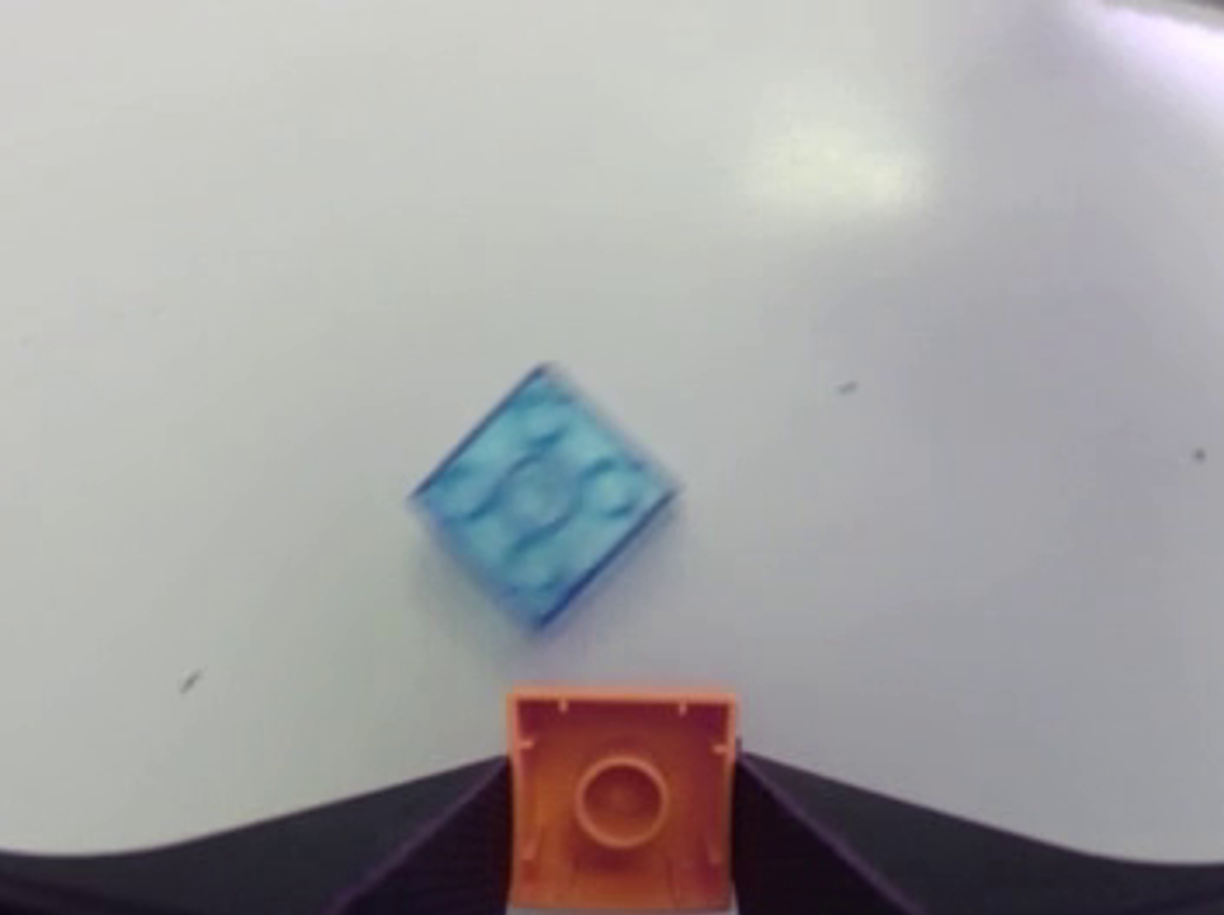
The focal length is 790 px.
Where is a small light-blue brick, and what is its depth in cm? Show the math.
Location: (542, 493)
Endpoints: (465, 572), (612, 425)
Span in pixels = √((612 − 465)² + (572 − 425)²) = 208 px
True span ≈ 3.3 cm
Depth = focal length × true span / span in pixels = 790 × 3.3 / 208 = 12.5 cm
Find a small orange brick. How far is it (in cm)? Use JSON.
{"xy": [622, 795], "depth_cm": 10.9}
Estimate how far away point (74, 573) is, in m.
0.147
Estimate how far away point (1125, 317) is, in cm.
13.6
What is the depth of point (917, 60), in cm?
14.4
